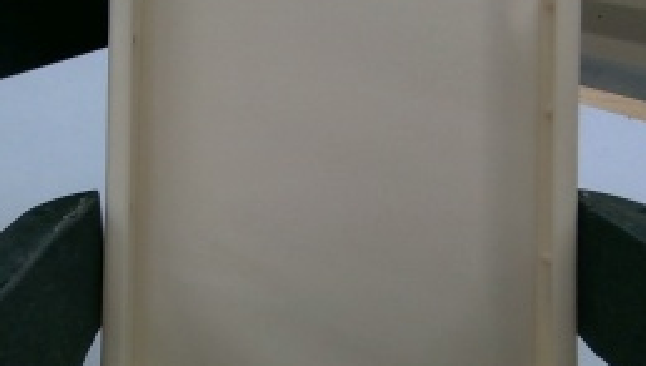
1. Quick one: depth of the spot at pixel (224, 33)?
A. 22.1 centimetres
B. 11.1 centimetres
B. 11.1 centimetres
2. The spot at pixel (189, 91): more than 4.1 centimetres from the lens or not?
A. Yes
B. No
A. Yes
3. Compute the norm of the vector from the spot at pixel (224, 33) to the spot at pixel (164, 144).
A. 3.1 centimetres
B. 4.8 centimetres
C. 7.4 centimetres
A. 3.1 centimetres
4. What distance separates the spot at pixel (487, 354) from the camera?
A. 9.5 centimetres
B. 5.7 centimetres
A. 9.5 centimetres
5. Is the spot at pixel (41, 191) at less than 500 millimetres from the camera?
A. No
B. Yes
B. Yes
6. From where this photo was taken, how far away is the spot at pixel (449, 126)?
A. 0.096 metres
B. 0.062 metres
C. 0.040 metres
A. 0.096 metres
